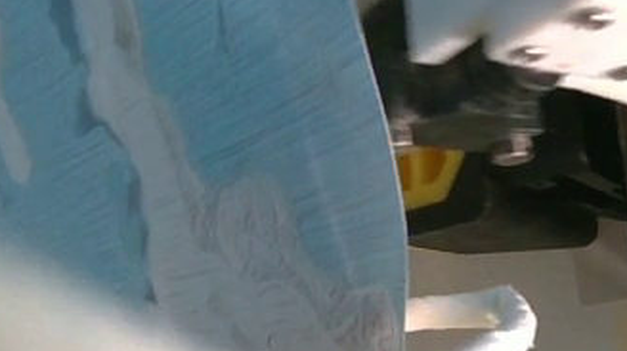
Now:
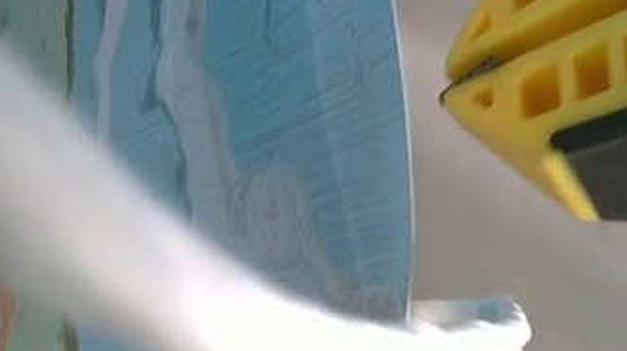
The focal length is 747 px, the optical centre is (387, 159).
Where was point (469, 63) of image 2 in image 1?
moved
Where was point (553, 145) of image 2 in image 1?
moved
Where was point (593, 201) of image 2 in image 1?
moved
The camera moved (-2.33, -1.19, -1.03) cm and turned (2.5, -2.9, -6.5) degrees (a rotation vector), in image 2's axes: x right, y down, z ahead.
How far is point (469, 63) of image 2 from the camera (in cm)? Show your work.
Match in image 1: it moved, so can't triangulate
Depth by eye ≈ 16.2 cm
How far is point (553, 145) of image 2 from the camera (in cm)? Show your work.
Match in image 1: it moved, so can't triangulate
Depth by eye ≈ 13.7 cm
